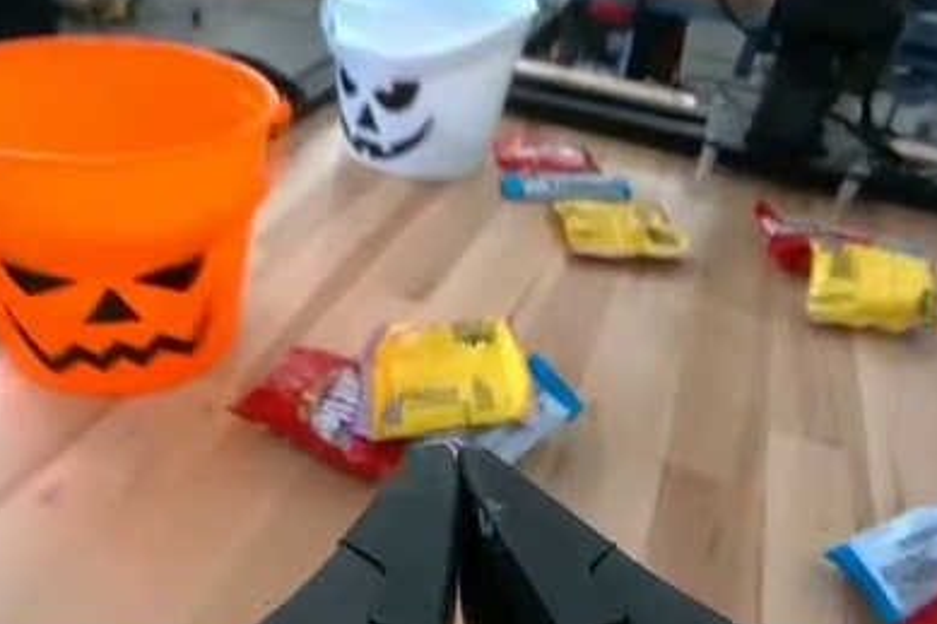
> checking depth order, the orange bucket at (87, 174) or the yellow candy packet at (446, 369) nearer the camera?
The orange bucket, it seems.
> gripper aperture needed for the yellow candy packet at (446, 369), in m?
Something like 0.070 m.
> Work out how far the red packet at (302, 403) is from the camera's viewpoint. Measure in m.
0.329 m or so.
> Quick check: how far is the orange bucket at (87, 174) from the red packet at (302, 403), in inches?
~4.8 in
